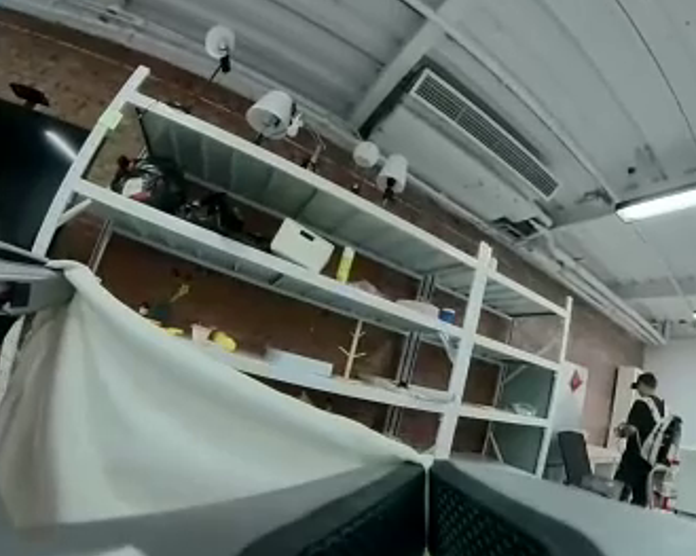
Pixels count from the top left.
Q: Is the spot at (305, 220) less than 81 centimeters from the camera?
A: no
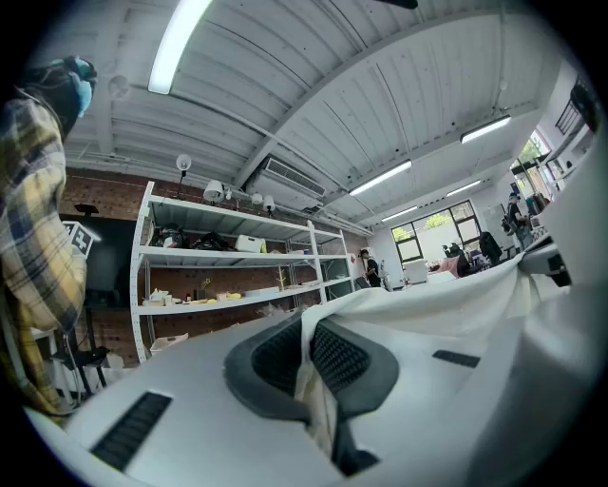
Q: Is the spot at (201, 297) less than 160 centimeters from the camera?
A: yes
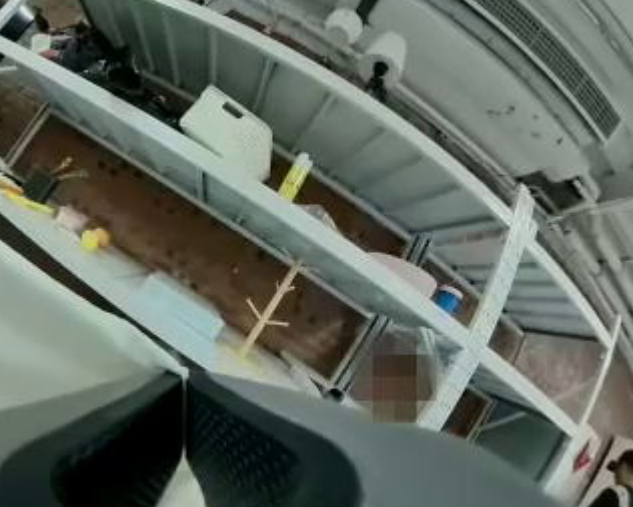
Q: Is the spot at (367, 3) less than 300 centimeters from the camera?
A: yes
